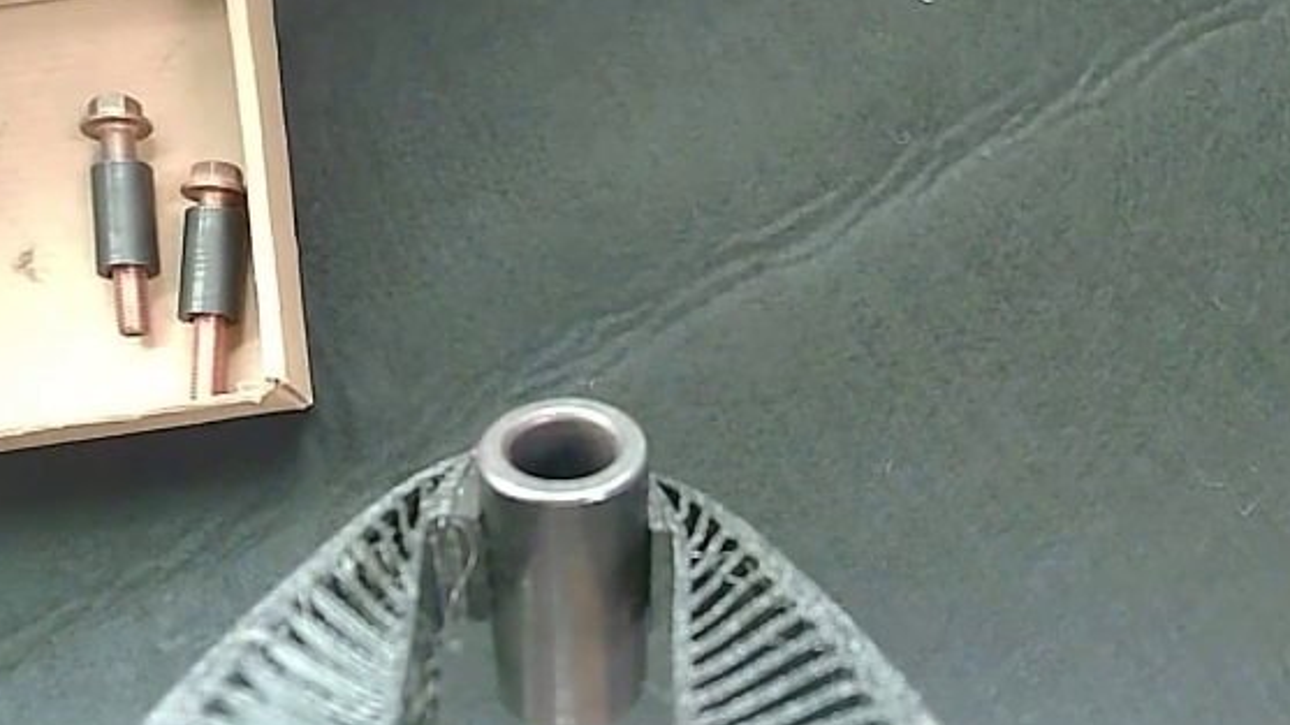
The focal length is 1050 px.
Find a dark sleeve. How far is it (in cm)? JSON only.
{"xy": [563, 568], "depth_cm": 11.6}
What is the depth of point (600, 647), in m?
0.123
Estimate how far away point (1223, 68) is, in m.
0.357
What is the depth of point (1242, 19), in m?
0.362
